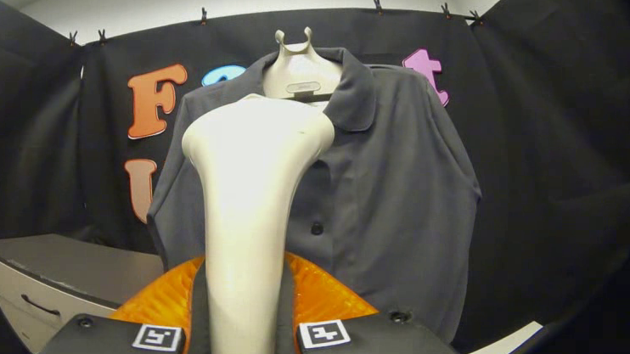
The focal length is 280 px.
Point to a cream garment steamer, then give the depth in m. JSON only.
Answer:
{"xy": [246, 221], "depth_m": 0.122}

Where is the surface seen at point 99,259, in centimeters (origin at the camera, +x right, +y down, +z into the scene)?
(-48.6, 25.5, 49.3)

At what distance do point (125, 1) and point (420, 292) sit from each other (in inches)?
96.33

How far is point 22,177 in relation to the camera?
601mm

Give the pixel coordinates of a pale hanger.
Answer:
(296,69)

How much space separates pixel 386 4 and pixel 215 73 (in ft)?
3.032

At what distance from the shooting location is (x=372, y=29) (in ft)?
3.376

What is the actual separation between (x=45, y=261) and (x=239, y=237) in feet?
2.070

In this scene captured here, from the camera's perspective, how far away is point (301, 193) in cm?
36.5

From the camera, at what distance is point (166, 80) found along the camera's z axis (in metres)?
0.968

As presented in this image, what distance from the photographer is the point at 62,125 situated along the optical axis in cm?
82.3

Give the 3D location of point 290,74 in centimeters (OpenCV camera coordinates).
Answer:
(-3.3, -18.5, 41.1)

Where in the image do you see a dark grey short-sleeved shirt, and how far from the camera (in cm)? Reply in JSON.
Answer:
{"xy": [390, 187], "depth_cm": 37.0}

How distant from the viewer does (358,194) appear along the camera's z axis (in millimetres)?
367

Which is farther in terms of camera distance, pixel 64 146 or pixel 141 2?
pixel 141 2

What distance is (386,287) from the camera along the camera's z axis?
1.159ft

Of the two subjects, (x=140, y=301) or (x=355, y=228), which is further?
(x=355, y=228)

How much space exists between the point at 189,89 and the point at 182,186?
810 millimetres

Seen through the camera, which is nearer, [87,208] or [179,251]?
[179,251]

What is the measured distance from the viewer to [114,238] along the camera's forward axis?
99.2cm
